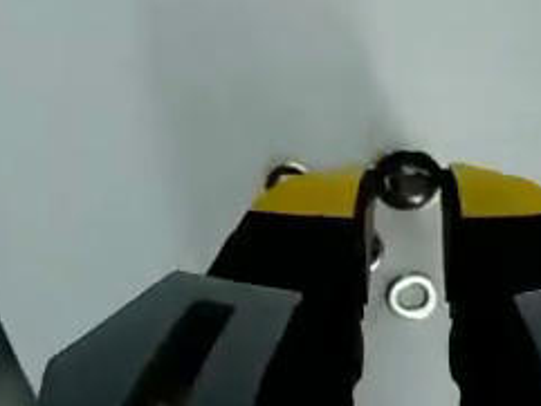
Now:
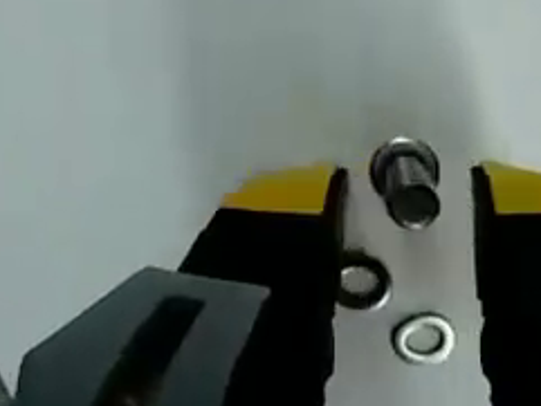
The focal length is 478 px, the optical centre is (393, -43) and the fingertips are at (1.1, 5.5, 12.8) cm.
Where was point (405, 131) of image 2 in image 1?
[399, 143]
